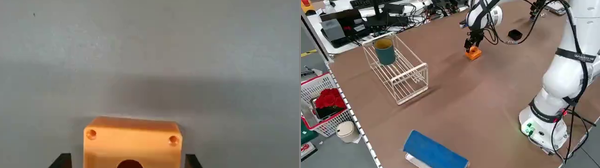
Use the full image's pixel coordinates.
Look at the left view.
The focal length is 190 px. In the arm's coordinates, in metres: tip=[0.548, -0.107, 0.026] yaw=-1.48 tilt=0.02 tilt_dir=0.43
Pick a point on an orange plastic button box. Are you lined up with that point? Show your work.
Orange plastic button box: at (131, 161)
Where the gripper would land: (129, 157)
Gap right in the image: about 0.002 m
Gap up in the image: about -0.003 m
Image right, in the arm's axes = (cos(yaw), sin(yaw)) = (cos(-1.48), sin(-1.48)) = (0.091, -0.996)
Image up, in the arm's axes = (-sin(yaw), cos(yaw)) = (0.996, 0.091)
Move = gap right * image right + gap up * image up = 0.002 * (0.091, -0.996) + (-0.003) * (0.996, 0.091) = (-0.003, -0.002) m
Goal = tip + move = (0.548, -0.107) + (-0.003, -0.002) = (0.545, -0.109) m
Distance to move = sqrt((-0.003)^2 + (-0.002)^2) = 0.004 m
Lined up (within 0.02 m)? 0.004 < 0.02, so yes
